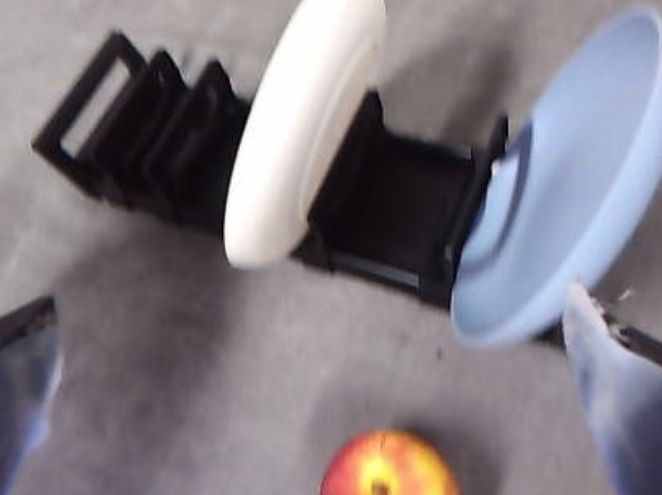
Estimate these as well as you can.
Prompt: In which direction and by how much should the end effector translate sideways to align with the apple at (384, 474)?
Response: My estimate is 3.3 centimeters to the right.

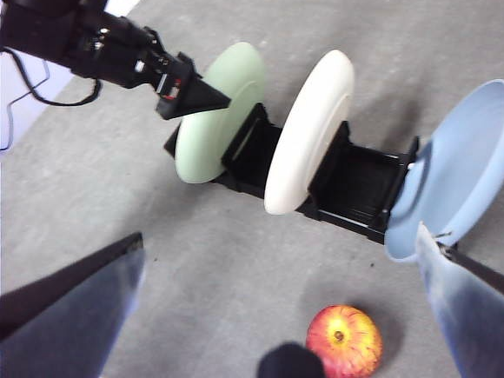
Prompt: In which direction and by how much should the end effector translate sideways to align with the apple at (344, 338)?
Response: My estimate is 5.6 centimeters to the right.

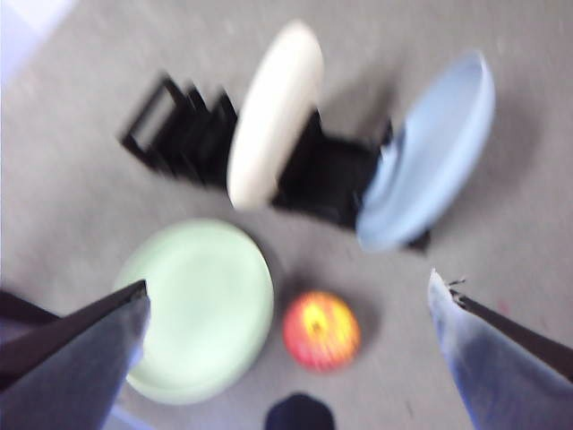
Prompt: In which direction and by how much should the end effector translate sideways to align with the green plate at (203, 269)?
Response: My estimate is 11.0 centimeters to the left.

